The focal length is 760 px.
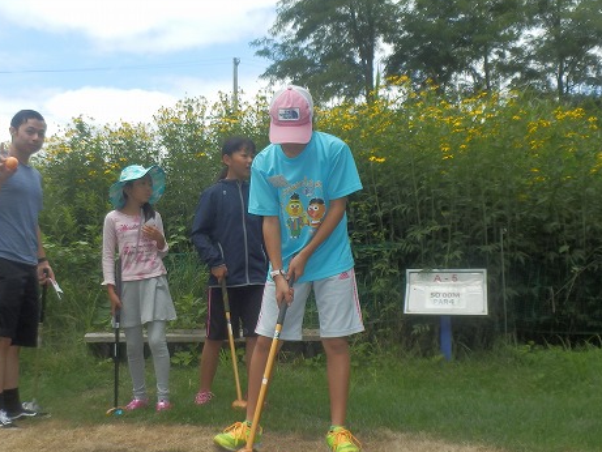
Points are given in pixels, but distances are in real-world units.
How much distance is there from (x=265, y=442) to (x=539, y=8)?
76.4 feet

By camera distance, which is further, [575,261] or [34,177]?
[575,261]

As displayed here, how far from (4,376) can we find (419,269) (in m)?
3.57

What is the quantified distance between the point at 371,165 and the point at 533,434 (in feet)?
10.1

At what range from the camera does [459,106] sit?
25.8ft

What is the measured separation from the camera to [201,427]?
14.7 feet

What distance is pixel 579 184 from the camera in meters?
7.07

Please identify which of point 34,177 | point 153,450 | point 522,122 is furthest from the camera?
point 522,122

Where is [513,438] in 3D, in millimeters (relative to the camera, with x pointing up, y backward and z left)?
(-1210, -4399, -1208)

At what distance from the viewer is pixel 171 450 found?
401 cm

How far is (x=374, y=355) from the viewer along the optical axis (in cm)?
653

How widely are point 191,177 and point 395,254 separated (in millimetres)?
2557

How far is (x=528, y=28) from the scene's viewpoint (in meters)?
24.7

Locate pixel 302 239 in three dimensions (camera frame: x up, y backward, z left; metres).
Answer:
(-0.07, -4.07, 0.00)

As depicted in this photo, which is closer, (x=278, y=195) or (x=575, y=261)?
(x=278, y=195)

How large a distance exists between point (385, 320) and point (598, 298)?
2.09m

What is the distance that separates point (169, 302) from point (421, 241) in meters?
2.71

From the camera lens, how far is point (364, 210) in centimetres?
701

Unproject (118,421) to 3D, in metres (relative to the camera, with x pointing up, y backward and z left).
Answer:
(-1.22, -4.68, 1.14)

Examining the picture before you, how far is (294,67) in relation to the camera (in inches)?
930

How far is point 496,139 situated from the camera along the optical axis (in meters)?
6.90

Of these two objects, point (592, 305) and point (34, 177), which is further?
point (592, 305)

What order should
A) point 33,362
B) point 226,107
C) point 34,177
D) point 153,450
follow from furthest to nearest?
1. point 226,107
2. point 33,362
3. point 34,177
4. point 153,450
